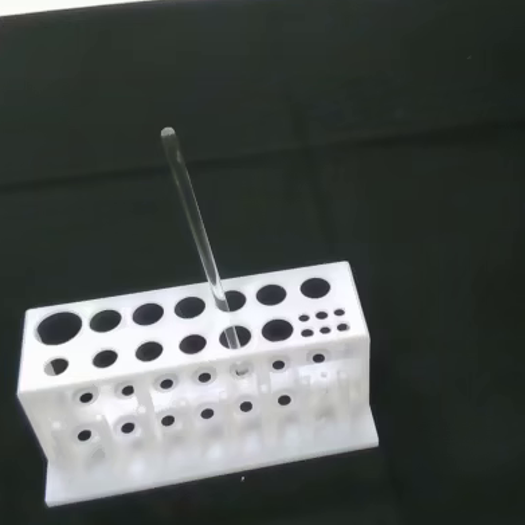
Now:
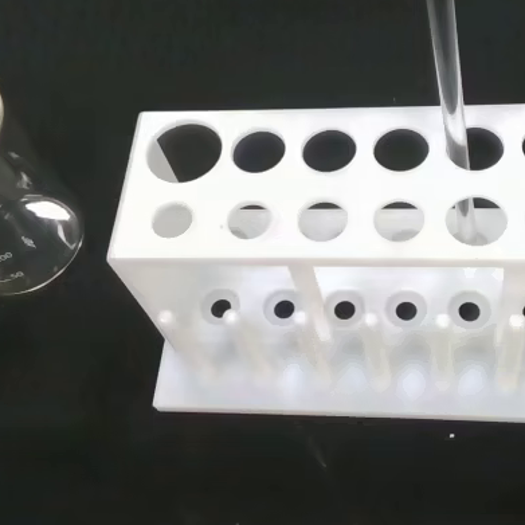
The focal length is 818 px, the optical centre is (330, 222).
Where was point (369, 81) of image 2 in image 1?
[167, 282]
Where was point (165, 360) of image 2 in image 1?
[50, 475]
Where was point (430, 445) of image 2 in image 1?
[231, 488]
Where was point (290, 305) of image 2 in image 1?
[131, 425]
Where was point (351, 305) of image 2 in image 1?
[171, 417]
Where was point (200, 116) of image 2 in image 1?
[66, 306]
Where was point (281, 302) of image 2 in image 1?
[125, 424]
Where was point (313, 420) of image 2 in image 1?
[155, 490]
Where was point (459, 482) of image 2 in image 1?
[251, 505]
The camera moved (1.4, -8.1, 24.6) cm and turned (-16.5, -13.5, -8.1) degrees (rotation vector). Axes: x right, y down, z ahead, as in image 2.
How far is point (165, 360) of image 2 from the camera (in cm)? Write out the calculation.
Match in image 1: (50, 475)
Lens distortion: small
With the camera's turn undone = (50, 475) rotated by (16.5, 13.5, 8.1) degrees = (246, 200)
Shift in y = 200 - 360 = -160 px
Pixels from centre = 200 - 222 = -22 px
Depth = (focal length * move down - pixels from centre * move ahead) / shift = (818 * (-8.1) - (-22) * 24.6) / (-160) = (-6625.8 - (-541.2)) / (-160) = -6084.6 / (-160) = 38.0 cm
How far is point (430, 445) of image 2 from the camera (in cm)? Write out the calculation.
Match in image 1: (231, 488)
Lens distortion: small
With the camera's turn undone = (231, 488) rotated by (16.5, 13.5, 8.1) degrees = (407, 241)
Shift in y = 241 - 445 = -204 px
Pixels from centre = 241 - 222 = 19 px
Depth = (focal length * move down - pixels from centre * move ahead) / shift = (818 * (-8.1) - 19 * 24.6) / (-204) = (-6625.8 - 467.4) / (-204) = -7093.2 / (-204) = 34.8 cm
